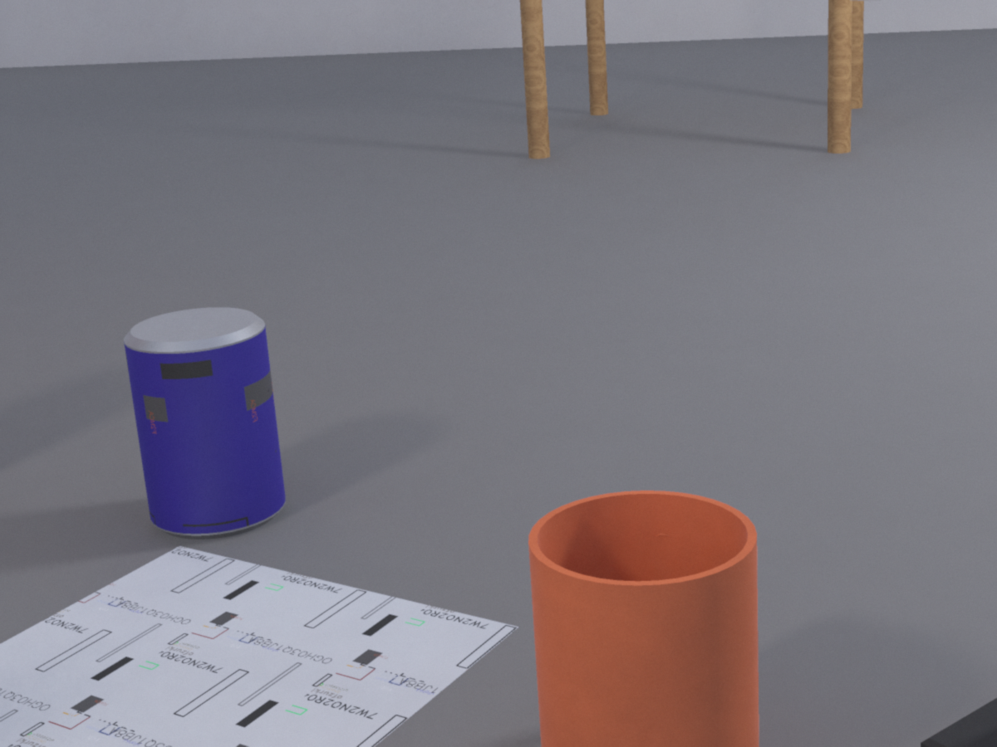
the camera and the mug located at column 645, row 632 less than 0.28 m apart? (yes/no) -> No
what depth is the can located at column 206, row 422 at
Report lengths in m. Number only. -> 0.744
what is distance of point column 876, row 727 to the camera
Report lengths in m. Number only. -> 0.555
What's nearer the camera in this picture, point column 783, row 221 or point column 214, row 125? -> point column 783, row 221
